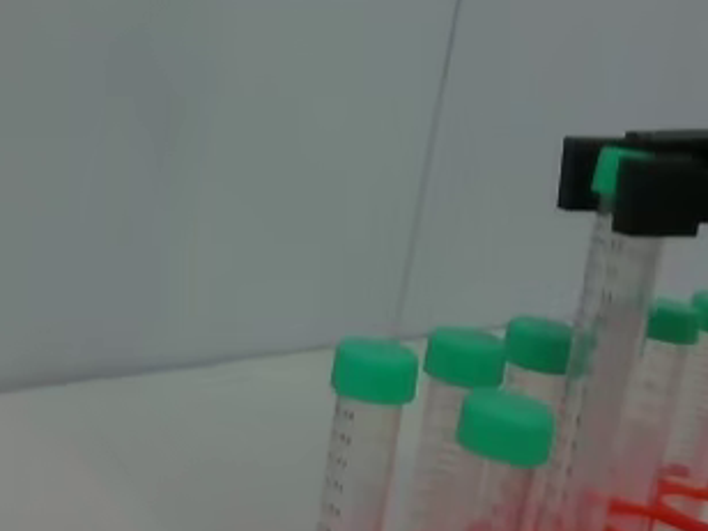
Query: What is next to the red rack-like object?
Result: Clear tubes with green caps
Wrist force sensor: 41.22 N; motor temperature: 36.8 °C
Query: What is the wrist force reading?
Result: 41.22 N
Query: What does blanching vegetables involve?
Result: Briefly boiling, then cooling in ice water
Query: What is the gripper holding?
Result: The gripper is holding a clear tube by its green cap.
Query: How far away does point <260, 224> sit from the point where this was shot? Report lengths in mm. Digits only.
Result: 685
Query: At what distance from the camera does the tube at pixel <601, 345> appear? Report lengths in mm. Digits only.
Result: 347
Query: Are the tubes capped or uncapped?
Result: Capped
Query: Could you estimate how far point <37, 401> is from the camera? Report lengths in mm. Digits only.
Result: 596
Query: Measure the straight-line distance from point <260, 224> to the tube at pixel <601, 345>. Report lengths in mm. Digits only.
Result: 356
